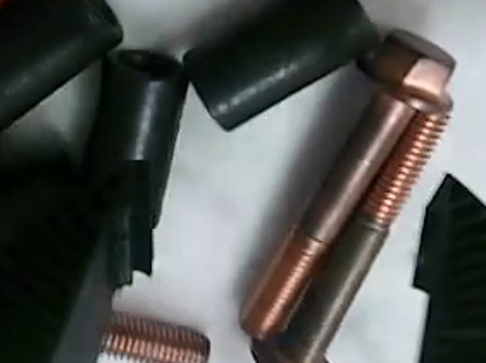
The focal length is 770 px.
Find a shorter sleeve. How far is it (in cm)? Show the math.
Location: (281, 47)
Endpoints: (200, 99), (358, 1)
Apparent size = √((358 − 200)² + (99 − 1)²) = 186 px
Actual size ≈ 3.3 cm
Distance from the camera = focal length × actual size ÷ apparent size = 770 × 3.3 ÷ 186 = 13.7 cm
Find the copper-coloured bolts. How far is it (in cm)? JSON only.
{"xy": [343, 181], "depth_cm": 15.3}
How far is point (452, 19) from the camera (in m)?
0.152
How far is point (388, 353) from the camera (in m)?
0.175
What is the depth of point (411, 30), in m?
0.152
